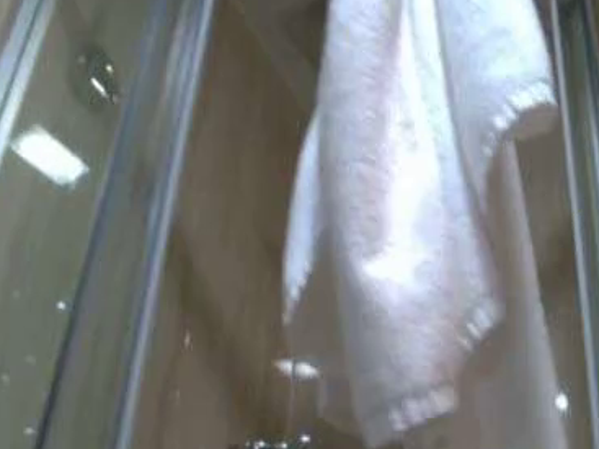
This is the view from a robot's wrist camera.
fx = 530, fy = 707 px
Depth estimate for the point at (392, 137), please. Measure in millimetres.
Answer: Approximately 427 mm.
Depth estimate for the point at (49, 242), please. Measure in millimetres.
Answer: Approximately 909 mm.
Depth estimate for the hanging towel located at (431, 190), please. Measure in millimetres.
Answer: Approximately 412 mm.
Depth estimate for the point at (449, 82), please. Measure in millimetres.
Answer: Approximately 459 mm.
